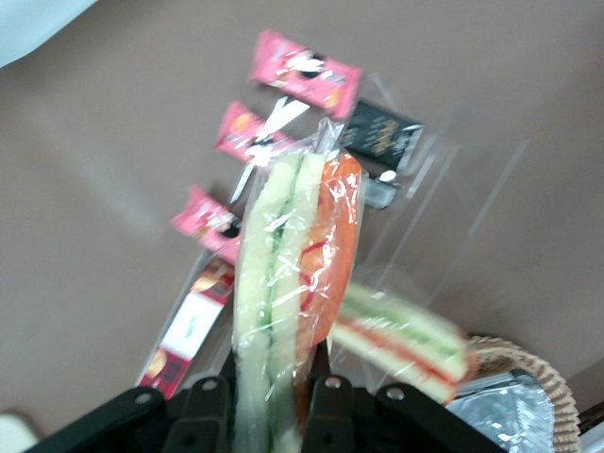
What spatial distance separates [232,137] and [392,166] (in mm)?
183

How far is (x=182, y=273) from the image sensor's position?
0.509 meters

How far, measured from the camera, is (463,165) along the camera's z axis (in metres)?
0.482

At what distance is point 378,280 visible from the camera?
1.672ft

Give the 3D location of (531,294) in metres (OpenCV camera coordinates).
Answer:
(0.321, 0.097, 0.512)

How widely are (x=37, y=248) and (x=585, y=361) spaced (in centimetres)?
80.6

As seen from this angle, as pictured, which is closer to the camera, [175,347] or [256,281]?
[256,281]

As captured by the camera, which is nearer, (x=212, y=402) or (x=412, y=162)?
(x=212, y=402)

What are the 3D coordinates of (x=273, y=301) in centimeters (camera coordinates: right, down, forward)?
(-1.2, 2.6, 12.9)

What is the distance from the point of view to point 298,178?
144mm

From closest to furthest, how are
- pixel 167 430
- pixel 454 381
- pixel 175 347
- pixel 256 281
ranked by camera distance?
pixel 167 430
pixel 256 281
pixel 454 381
pixel 175 347

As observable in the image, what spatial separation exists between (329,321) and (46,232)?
1.705 feet

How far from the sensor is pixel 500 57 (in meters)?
0.459

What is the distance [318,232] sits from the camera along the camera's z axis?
0.456 ft

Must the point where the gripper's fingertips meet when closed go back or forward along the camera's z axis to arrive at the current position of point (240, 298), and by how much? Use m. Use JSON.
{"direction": "back", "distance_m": 0.025}

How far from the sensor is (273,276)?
13.1 centimetres

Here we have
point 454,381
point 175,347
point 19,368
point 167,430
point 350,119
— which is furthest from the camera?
point 19,368

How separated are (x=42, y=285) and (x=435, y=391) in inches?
20.97

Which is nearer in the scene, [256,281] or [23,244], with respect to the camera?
[256,281]

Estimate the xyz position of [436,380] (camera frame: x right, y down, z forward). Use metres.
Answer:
(0.096, 0.114, 0.267)

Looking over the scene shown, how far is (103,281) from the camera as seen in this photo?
51.1 centimetres

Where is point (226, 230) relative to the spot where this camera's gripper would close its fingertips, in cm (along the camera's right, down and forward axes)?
(-8.6, -4.9, 28.0)

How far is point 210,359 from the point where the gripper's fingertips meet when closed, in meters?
0.395

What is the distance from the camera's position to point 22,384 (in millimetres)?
539

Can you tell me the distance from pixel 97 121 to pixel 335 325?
40.6 centimetres

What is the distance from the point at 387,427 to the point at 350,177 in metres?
0.090

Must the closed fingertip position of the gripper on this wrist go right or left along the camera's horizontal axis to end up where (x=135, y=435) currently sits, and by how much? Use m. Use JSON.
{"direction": "left", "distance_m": 0.036}
